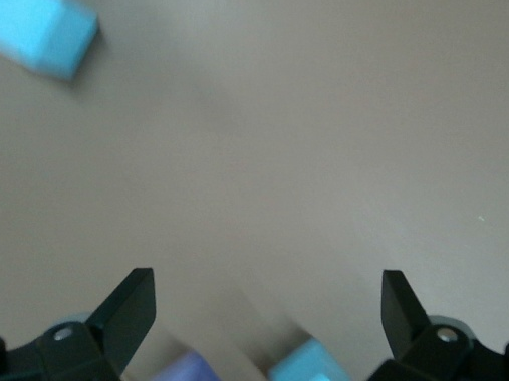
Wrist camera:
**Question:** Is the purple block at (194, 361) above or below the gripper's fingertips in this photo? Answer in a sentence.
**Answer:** In the photo, the purple block at (194, 361) is below the gripper's fingertips.

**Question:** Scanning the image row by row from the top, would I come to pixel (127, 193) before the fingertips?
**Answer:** Yes.

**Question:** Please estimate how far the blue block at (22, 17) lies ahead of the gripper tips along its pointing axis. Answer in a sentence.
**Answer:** The approach depth from the fingertips to the blue block at (22, 17) is about 163 mm.

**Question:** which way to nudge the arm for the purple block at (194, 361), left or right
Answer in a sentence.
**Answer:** The side of the gripper that the purple block at (194, 361) is on is the left.

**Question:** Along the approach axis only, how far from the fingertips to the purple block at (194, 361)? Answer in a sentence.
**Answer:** To be level with the purple block at (194, 361), the gripper must still advance 201 mm.

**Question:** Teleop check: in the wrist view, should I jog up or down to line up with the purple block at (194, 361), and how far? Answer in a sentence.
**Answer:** In the eye-in-hand camera, the up/down gap between the gripper's aim and the purple block at (194, 361) is 169 mm down.

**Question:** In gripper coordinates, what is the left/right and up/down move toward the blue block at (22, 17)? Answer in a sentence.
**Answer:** The sideways and vertical offset from the gripper's axis to the blue block at (22, 17) is 209 mm left and 152 mm up.

